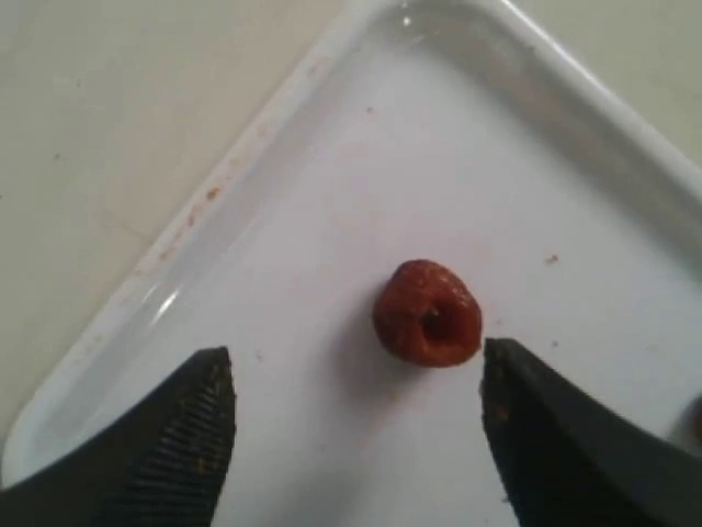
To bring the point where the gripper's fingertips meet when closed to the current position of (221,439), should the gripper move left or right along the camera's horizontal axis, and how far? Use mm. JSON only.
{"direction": "left", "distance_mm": 27}

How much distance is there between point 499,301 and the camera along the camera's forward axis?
0.517 ft

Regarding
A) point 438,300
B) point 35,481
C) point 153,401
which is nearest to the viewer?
point 35,481

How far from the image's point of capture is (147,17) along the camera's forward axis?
14.7cm

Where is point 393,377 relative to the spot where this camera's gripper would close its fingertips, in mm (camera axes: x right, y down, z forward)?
(11, 9, 39)

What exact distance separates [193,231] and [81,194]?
3.3 cm

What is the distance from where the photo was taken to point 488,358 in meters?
0.113

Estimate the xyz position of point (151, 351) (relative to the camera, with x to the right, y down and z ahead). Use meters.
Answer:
(-0.056, 0.032, 0.156)

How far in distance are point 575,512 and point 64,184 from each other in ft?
0.472

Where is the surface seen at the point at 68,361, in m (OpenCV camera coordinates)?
(-0.078, 0.034, 0.151)

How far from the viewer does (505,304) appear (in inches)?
6.21

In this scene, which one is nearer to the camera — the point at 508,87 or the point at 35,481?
the point at 35,481

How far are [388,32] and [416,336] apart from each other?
8.2 cm

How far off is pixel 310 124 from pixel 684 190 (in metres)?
0.108

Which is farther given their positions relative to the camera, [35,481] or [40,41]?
[40,41]

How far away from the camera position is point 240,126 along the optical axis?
0.149 metres

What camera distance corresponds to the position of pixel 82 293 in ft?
0.504

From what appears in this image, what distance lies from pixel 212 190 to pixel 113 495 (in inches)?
3.73

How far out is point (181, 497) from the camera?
88 mm

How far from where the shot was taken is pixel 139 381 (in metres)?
0.156

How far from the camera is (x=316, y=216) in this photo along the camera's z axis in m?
0.154

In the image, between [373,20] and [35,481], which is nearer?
[35,481]

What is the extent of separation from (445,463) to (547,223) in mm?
77

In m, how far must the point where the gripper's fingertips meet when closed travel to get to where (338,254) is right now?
0.045

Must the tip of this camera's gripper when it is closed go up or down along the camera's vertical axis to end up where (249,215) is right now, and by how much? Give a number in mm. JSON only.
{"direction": "up", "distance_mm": 38}

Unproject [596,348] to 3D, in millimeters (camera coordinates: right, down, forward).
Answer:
(73, 32, 160)

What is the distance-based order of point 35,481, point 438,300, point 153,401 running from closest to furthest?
point 35,481 → point 153,401 → point 438,300
